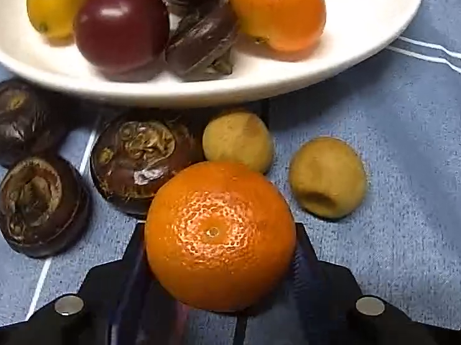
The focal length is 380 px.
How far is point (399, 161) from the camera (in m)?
0.141
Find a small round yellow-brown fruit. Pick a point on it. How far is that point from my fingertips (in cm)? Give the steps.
Where the fingertips would meet: at (224, 241), depth ≈ 12.9 cm
Small round yellow-brown fruit: at (328, 178), depth ≈ 11.5 cm
Ahead = object depth - fingertip depth = 11.5 - 12.9 = -1.4 cm
Right of the fingertips ≈ 3.2 cm
Down from the fingertips ≈ -2.3 cm
Straight-line distance = sqrt(ahead^2 + right^2 + down^2) = sqrt((-1.4)^2 + 3.2^2 + (-2.3)^2) = 4.2 cm
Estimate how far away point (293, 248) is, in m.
0.105
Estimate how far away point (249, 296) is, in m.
0.097
